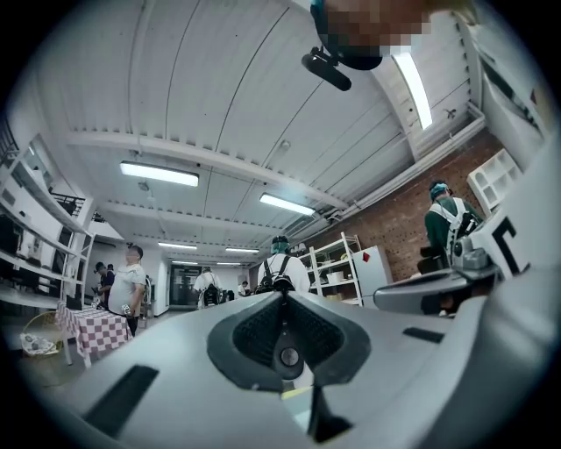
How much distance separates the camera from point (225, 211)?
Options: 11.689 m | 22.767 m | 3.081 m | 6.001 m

3.081 m

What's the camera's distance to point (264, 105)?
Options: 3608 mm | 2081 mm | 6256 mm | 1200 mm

1200 mm

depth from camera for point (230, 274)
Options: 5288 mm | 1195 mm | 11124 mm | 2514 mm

5288 mm

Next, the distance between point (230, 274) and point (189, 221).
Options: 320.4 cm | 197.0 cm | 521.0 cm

320.4 cm

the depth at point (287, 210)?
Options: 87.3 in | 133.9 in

133.9 in

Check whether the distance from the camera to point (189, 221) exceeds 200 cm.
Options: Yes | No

Yes

